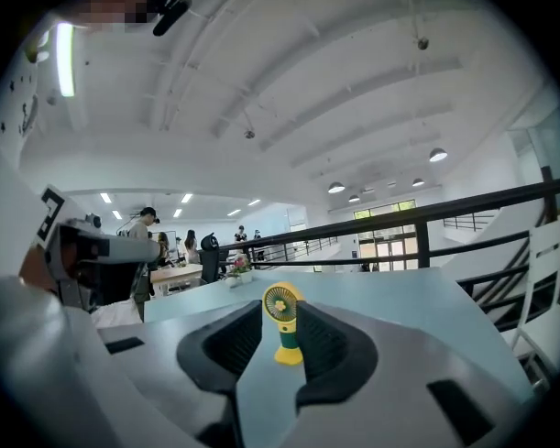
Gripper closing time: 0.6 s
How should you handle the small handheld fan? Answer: Grip it gently by its handle and avoid pressing on the round fan head.
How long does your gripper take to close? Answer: My gripper takes 0.6 s to close.
Taking depth into account, what's the distance between pixel (x=274, y=120) and the fan @ (x=282, y=322)? Answer: 11.3 ft
Depth reading at pixel (x=182, y=311)? Answer: 1.4 ft
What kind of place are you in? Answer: You are in a bright indoor space with white walls, a high white ceiling and dark railings.
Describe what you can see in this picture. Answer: A yellow and green handheld fan stands on a pale blue table between two black gripper fingers, with a dark railing, a white chair and several people in the white room beyond.
how far away is pixel (x=280, y=161) from the camera in this shot Answer: 13.7 ft
